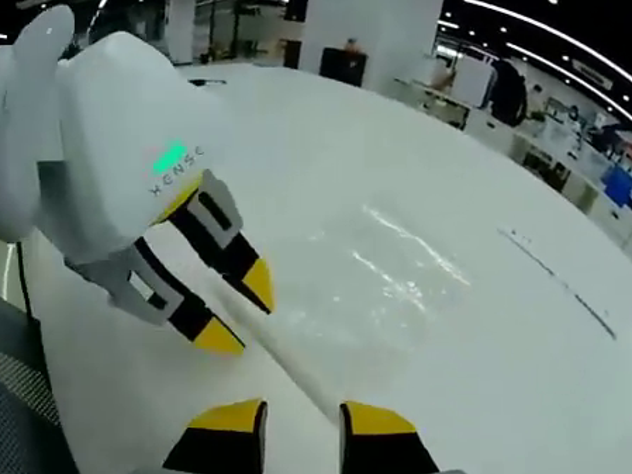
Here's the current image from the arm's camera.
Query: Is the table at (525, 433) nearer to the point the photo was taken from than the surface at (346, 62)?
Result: Yes
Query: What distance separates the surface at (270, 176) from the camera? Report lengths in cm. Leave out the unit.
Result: 41.0
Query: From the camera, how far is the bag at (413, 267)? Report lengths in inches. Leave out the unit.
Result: 12.1
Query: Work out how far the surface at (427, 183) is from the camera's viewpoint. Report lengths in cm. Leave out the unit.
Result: 49.2
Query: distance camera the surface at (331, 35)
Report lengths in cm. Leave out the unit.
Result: 232.3
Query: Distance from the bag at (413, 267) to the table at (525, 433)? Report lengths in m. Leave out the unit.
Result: 0.209
